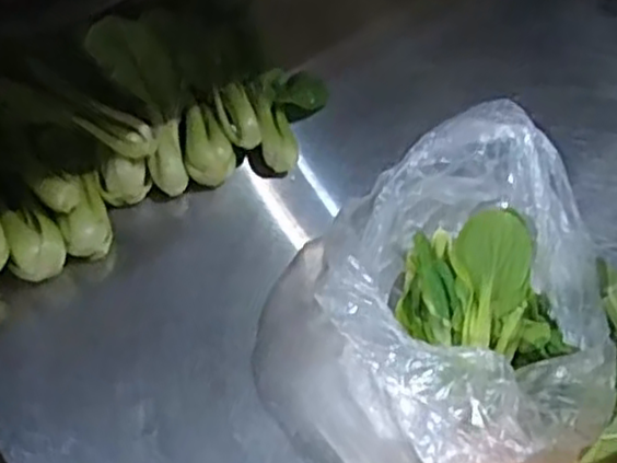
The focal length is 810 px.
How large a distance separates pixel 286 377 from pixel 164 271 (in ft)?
0.442

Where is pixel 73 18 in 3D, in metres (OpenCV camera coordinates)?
(-0.197, -0.180, 0.695)

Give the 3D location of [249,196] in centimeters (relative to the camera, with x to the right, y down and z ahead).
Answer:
(-4.9, -2.9, 68.4)

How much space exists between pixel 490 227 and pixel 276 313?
0.596 feet

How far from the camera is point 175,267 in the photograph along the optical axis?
0.657m

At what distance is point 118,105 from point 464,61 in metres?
0.347

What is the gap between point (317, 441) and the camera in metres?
0.584

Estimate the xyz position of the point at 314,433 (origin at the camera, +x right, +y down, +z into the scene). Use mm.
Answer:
(5, 146, 587)

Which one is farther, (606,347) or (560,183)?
(560,183)

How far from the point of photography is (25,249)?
2.004ft

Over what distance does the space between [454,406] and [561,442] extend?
2.58 inches

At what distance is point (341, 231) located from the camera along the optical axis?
58.9 centimetres

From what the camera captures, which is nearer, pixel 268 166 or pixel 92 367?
pixel 92 367

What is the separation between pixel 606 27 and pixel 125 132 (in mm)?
522

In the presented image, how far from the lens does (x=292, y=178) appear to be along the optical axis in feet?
2.255

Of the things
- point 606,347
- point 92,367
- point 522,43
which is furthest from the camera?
point 522,43

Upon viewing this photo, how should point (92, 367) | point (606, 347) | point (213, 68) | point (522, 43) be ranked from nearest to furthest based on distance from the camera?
point (606, 347)
point (92, 367)
point (213, 68)
point (522, 43)

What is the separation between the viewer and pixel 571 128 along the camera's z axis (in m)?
0.737

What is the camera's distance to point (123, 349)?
61.6 cm

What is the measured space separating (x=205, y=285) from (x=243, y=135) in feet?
0.421

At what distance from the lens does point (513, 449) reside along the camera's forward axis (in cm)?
47.0

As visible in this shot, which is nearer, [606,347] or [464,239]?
[606,347]

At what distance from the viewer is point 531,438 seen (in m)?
0.472
